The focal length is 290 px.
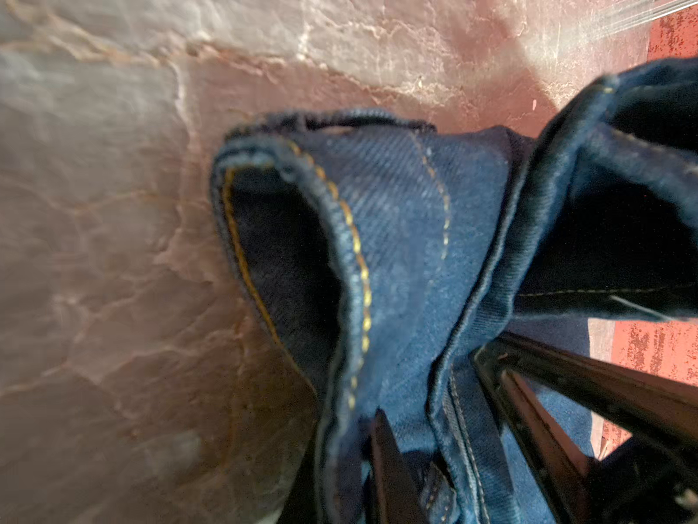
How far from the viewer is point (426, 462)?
113mm

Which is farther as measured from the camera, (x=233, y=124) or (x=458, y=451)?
(x=458, y=451)

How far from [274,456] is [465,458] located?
0.252ft

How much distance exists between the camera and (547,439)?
0.388 feet

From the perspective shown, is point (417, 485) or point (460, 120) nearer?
point (417, 485)

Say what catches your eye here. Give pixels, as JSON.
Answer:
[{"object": "dark blue denim skirt", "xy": [401, 217]}]

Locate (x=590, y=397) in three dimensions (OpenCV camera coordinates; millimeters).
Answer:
(83, 44, 101)

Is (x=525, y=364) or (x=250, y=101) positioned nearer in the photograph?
(x=250, y=101)

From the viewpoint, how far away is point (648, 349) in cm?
51.4

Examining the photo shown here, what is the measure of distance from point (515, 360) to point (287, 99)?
0.396 ft

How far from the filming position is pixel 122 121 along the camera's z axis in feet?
0.190

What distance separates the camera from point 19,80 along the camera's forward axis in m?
0.049

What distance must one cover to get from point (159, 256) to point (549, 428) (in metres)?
0.152

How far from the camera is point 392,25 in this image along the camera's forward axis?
0.333 feet

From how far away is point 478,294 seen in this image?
0.355 feet

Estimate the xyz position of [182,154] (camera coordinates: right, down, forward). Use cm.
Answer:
(-3.7, -2.2, 6.5)

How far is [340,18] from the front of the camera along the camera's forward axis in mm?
88

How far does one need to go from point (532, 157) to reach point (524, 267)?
0.118ft
